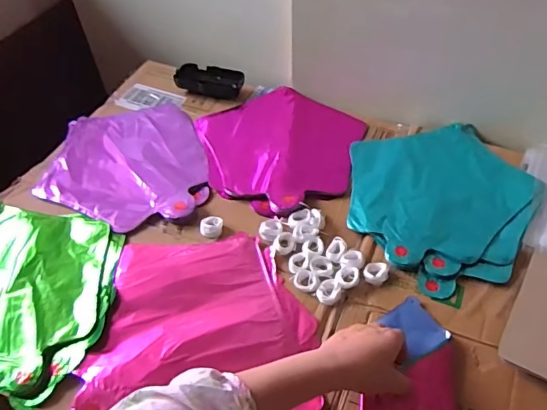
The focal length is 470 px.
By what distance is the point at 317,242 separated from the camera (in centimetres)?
58.5

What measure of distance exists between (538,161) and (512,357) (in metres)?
0.32

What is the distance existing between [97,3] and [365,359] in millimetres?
927

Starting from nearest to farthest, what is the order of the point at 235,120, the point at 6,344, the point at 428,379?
the point at 428,379 → the point at 6,344 → the point at 235,120

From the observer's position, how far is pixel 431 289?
0.54 meters

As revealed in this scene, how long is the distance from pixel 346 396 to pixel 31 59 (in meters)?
1.00

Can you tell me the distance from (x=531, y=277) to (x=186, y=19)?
0.87 metres

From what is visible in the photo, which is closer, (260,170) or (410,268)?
(410,268)

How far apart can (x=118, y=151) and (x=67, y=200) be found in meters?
0.11

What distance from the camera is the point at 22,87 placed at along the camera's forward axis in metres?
1.08

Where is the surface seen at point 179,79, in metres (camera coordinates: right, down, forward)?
(-0.150, -0.197, 0.804)

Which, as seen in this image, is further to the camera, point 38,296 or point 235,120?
point 235,120

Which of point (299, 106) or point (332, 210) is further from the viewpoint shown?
point (299, 106)

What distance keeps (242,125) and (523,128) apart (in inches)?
16.53

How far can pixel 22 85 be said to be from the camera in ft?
3.54

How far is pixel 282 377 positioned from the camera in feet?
1.20

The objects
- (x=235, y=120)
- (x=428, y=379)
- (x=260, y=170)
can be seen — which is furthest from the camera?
(x=235, y=120)

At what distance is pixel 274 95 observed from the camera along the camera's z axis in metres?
0.82

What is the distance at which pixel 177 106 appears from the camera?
2.617 feet

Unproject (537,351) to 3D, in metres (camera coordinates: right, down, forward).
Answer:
(0.283, 0.158, 0.482)

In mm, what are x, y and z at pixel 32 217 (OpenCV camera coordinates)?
(-325, 21, 650)

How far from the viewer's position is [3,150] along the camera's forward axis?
3.491ft

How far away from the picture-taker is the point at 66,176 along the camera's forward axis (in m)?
0.69
